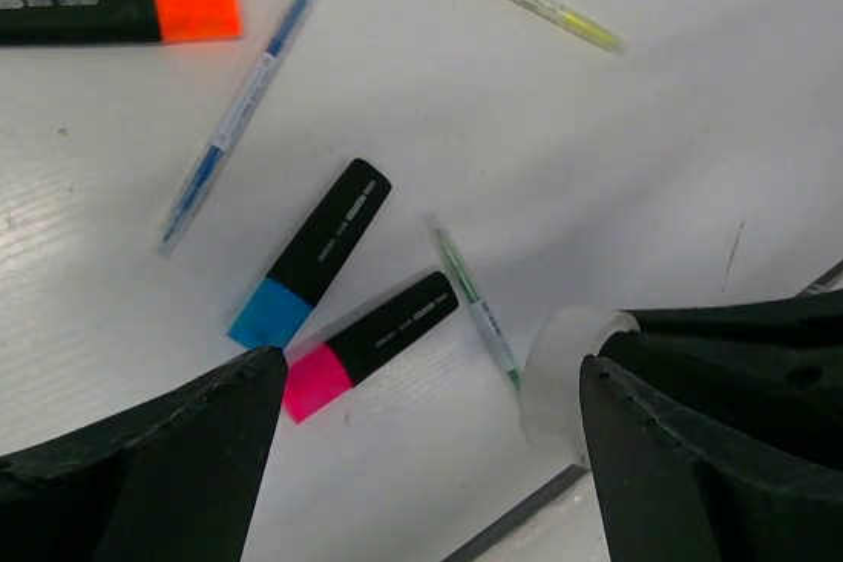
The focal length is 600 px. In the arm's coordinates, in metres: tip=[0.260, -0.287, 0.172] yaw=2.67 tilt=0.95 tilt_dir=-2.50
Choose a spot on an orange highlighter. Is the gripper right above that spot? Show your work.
Orange highlighter: pixel (101, 5)
Spot straight below the gripper: (276, 316)
Gap right in the image ≈ -0.066 m
Gap up in the image ≈ 0.122 m
Image right, in the arm's axes = (cos(yaw), sin(yaw)) = (cos(2.67), sin(2.67)) = (-0.891, 0.454)
Image up, in the arm's axes = (-sin(yaw), cos(yaw)) = (-0.454, -0.891)
Move = gap right · image right + gap up · image up = -0.066 · (-0.891, 0.454) + 0.122 · (-0.454, -0.891) = (0.003, -0.139) m
Target = tip + move = (0.260, -0.287) + (0.003, -0.139) = (0.263, -0.426) m
Length of the move = √(0.003² + (-0.139)²) = 0.139 m
Lined up (within 0.02 m)? 0.139 ≥ 0.02, so no
